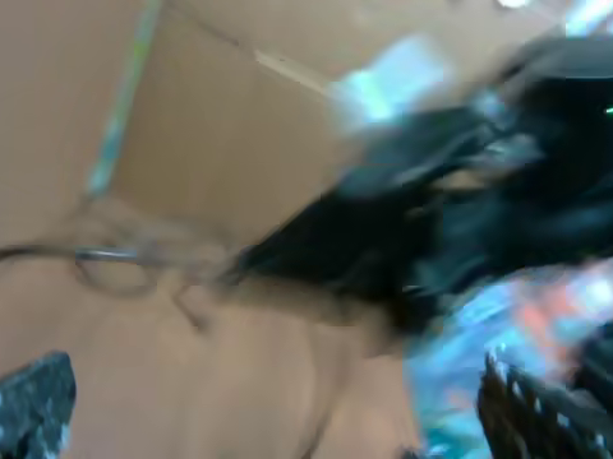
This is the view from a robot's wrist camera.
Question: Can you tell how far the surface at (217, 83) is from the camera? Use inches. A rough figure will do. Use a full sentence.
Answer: The range from the camera to the surface at (217, 83) is 33 in.

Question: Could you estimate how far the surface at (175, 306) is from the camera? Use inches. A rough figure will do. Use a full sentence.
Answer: From the lens, the surface at (175, 306) is about 29 in away.

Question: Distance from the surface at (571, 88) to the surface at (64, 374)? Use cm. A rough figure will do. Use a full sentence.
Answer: In the real scene, the surface at (64, 374) and the surface at (571, 88) are separated by 22 cm, point to point.

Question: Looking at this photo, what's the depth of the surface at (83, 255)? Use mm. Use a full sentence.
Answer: From the viewpoint of this photo, the surface at (83, 255) is 729 mm away.

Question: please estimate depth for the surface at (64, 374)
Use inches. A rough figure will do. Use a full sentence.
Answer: The surface at (64, 374) appears at a camera distance of 3 in.

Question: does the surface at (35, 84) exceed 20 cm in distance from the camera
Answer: Yep.

